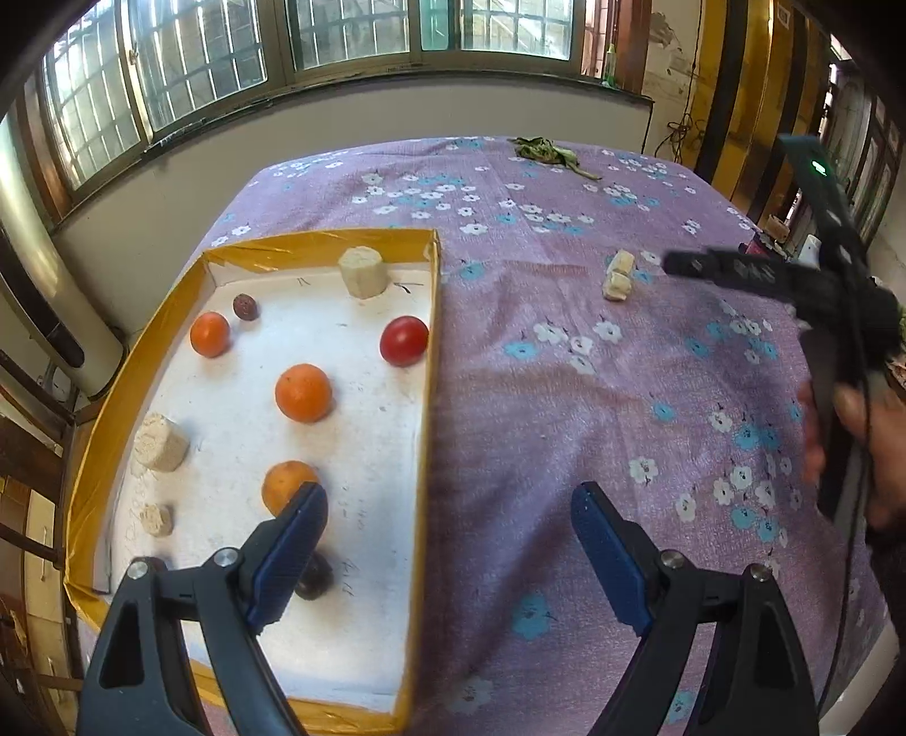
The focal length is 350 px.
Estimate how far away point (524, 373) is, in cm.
21.5
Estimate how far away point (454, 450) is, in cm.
19.3
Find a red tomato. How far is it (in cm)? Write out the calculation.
Pixel: (404, 338)
Opposite edges: (389, 362), (418, 318)
Size in pixels = √((418 − 389)² + (362 − 318)²) = 53 px
Actual size ≈ 3.2 cm
Depth = focal length × actual size ÷ size in pixels = 350 × 3.2 ÷ 53 = 21.1 cm
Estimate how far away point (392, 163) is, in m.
0.432
